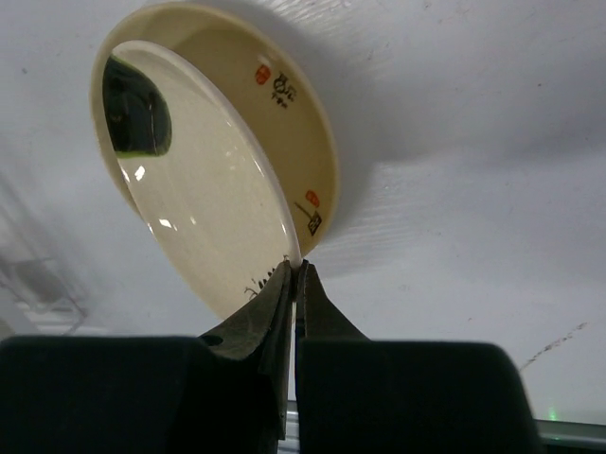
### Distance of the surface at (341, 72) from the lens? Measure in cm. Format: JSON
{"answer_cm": 17.0}

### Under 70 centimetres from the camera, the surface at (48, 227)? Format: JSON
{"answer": true}

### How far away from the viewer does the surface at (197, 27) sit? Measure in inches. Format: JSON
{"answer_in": 6.9}

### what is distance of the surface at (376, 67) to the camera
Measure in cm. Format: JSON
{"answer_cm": 16.4}

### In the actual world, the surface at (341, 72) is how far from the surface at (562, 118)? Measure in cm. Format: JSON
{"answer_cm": 9.5}

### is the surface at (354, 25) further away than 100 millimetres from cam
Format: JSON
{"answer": true}

